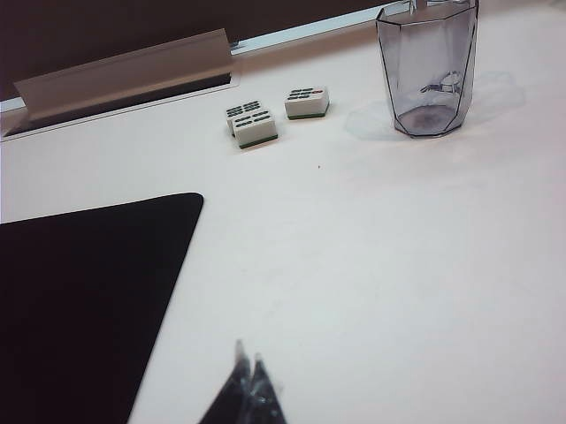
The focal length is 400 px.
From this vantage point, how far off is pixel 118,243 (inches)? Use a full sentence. Pixel 118,243 lies at roughly 13.5 inches from the camera.
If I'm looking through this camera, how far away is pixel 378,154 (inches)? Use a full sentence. The estimated depth of pixel 378,154 from the camera is 14.3 inches.
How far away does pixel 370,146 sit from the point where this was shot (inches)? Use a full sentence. Seen from the camera, pixel 370,146 lies at a depth of 14.9 inches.
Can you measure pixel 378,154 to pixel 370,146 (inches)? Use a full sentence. The vector from pixel 378,154 to pixel 370,146 has a length of 0.7 inches.
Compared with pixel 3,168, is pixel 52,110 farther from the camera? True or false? True
